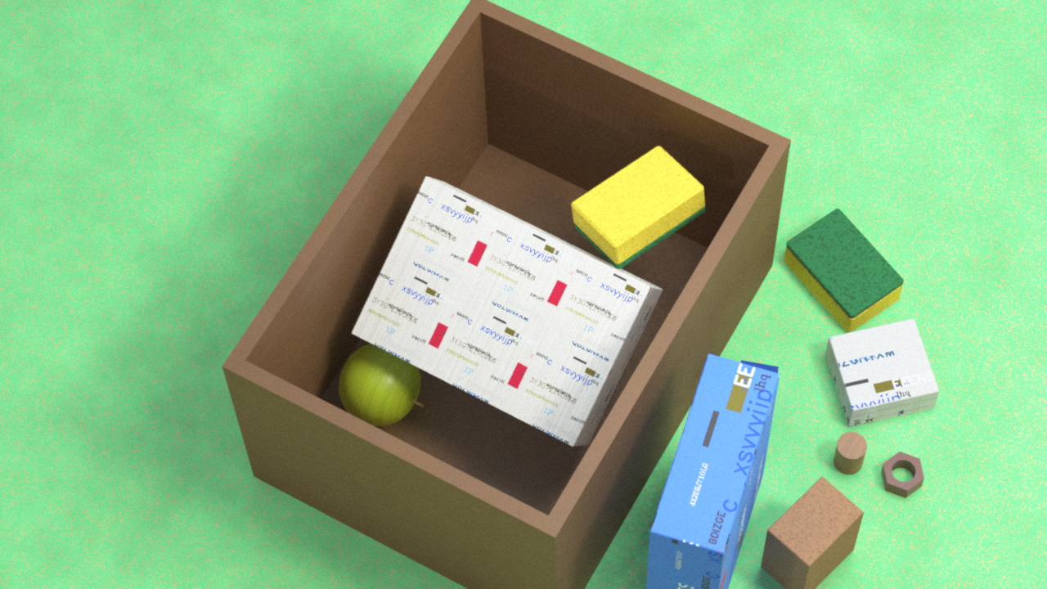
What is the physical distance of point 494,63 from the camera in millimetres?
2183

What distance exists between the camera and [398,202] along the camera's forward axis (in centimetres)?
215.1

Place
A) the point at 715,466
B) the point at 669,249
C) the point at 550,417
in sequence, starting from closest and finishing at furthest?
the point at 715,466 < the point at 550,417 < the point at 669,249

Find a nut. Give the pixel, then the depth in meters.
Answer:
(908, 465), 2.152 meters

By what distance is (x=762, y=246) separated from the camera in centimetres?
216.3

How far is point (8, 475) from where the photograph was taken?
2173 mm

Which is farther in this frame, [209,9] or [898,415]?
[209,9]

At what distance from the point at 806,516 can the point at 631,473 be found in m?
0.15

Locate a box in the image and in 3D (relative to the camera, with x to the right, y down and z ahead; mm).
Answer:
[506,312], at (-14, 15, 2078)

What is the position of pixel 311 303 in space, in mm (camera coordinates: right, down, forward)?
(-174, 7, 2059)

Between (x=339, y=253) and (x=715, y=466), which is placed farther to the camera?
(x=339, y=253)

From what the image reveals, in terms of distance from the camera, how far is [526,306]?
2.07 meters

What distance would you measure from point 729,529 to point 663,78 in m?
0.58

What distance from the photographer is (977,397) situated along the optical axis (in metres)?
2.19

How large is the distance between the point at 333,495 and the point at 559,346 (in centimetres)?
22.9

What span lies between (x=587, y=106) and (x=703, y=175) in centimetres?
11.6

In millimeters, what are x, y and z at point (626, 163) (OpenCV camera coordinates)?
(90, -116, 2208)

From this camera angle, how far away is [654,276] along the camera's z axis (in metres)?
2.25

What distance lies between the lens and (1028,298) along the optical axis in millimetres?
2234
